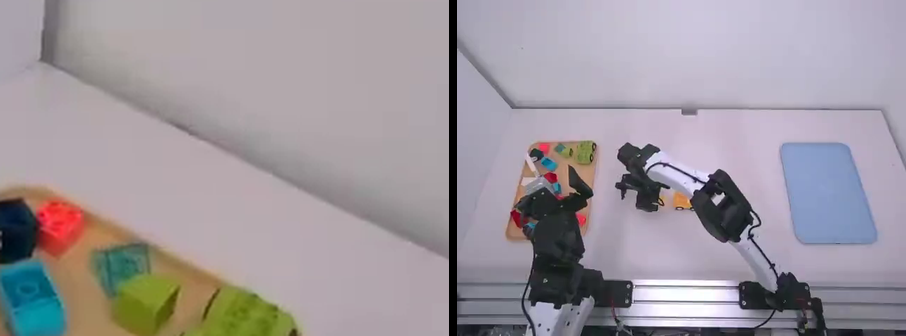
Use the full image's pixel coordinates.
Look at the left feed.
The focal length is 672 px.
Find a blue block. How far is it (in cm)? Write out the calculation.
Position in the image: (30, 302)
Endpoints: (0, 312), (59, 294)
Size in pixels = √((59 − 0)² + (312 − 294)²) = 62 px
Physical size ≈ 3.7 cm
Distance from the camera = focal length × physical size ÷ size in pixels = 672 × 3.7 ÷ 62 = 40.1 cm
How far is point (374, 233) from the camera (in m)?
0.61
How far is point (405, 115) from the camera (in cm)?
60.5
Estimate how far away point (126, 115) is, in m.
0.69
